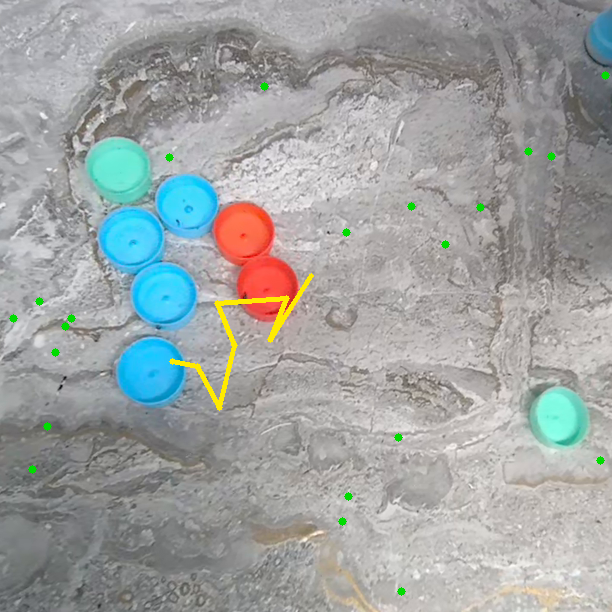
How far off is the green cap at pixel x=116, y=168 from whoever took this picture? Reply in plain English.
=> The green cap at pixel x=116, y=168 has a depth from the camera of 25.2 centimeters.
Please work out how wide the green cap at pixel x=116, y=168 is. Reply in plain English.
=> Side to side, the width of the green cap at pixel x=116, y=168 is about 2.6 centimeters.
